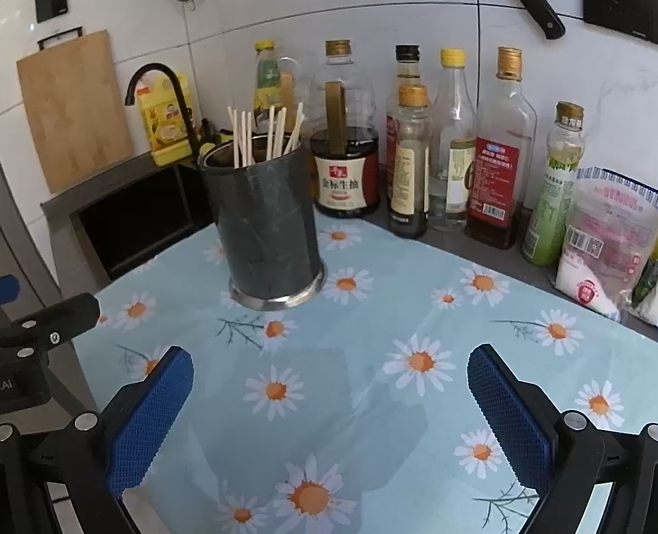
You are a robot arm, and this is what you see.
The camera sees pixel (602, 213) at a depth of 0.280 metres.
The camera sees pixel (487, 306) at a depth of 0.346 metres.
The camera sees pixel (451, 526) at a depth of 0.180 metres.
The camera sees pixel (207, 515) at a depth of 0.197 metres.
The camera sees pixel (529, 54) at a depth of 0.305 metres.
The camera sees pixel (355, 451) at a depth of 0.240 metres.
